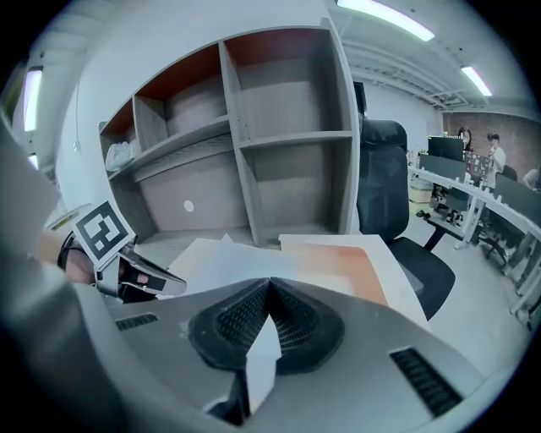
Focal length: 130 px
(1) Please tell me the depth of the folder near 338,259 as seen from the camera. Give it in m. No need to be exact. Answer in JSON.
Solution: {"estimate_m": 0.27}
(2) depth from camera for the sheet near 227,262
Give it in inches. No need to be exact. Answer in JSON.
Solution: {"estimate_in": 12}
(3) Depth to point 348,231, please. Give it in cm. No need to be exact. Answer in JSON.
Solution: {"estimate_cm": 31}
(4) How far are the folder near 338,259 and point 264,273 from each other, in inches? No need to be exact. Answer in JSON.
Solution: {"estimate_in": 7}
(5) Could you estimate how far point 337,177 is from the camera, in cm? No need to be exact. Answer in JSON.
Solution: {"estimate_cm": 34}
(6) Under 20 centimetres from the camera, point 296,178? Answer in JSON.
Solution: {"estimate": false}
